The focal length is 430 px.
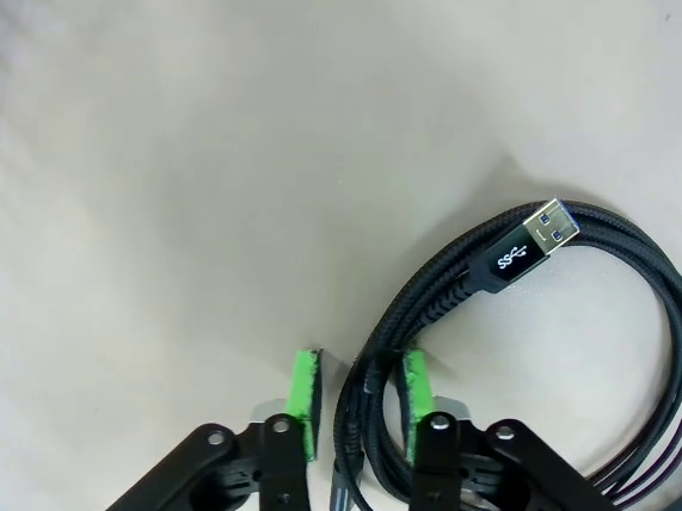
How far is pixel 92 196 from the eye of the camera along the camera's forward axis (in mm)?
147

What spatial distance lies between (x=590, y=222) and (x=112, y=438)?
237 mm

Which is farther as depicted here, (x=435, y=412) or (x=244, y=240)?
(x=244, y=240)

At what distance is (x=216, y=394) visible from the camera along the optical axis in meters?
0.172

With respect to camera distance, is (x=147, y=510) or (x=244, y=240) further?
(x=244, y=240)

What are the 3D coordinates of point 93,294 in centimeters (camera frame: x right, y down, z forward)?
(-10.4, 1.6, 16.1)

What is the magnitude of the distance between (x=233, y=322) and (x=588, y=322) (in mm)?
138

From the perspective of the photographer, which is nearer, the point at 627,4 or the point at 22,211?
the point at 627,4

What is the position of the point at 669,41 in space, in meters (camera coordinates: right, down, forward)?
(0.120, -0.079, 0.111)

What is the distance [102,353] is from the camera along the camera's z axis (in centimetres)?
17.1

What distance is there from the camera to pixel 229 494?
0.092 metres

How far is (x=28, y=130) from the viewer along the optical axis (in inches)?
5.50

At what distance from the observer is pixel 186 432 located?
18.2 centimetres

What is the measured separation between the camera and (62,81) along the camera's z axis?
0.435 ft

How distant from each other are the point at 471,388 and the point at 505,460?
7.7 centimetres

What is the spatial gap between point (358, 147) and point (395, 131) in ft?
0.042

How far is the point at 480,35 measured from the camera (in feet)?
0.393

